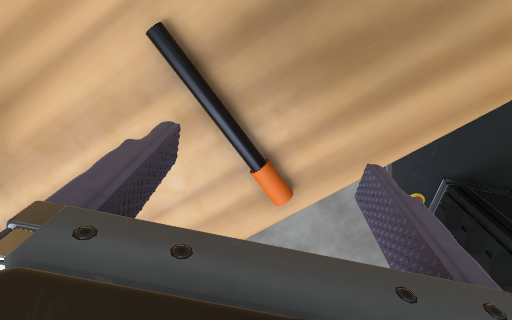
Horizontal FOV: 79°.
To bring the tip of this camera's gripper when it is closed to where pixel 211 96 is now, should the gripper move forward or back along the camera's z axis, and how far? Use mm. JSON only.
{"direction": "forward", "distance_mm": 66}

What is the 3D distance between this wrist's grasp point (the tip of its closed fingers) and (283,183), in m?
0.10

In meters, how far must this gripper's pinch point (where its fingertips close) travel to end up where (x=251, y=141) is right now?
0.09

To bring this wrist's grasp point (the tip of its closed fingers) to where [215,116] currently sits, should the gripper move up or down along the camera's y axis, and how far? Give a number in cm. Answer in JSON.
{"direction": "up", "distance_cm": 3.7}

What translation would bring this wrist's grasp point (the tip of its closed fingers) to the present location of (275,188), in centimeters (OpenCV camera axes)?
(0.9, 2.4, 9.0)

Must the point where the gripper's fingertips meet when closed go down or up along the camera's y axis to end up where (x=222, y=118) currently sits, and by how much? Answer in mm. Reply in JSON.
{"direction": "up", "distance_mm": 35}

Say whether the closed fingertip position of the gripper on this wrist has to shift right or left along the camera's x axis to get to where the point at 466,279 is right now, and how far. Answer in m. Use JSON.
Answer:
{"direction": "right", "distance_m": 0.057}

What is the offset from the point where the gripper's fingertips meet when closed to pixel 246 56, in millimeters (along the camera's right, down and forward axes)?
(-16, -85, 66)

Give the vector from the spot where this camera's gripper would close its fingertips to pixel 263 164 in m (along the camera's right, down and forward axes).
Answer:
(-0.002, 0.003, 0.087)

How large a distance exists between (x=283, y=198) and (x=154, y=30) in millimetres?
172

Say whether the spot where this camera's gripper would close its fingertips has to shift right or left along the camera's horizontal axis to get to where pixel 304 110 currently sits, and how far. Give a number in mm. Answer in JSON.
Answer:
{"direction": "right", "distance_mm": 33}

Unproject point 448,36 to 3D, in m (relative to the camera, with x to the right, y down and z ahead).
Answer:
(0.147, -0.095, 0.239)

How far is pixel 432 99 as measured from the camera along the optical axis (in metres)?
0.26

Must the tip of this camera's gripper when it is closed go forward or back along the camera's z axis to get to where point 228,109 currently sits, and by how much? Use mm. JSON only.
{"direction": "forward", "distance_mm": 84}

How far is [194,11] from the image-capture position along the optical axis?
0.792 feet

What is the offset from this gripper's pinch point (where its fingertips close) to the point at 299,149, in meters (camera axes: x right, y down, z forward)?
(0.030, -0.011, 0.094)

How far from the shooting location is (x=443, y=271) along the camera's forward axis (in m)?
0.10

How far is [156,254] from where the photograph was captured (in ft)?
0.21

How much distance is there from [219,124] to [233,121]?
0.039 ft
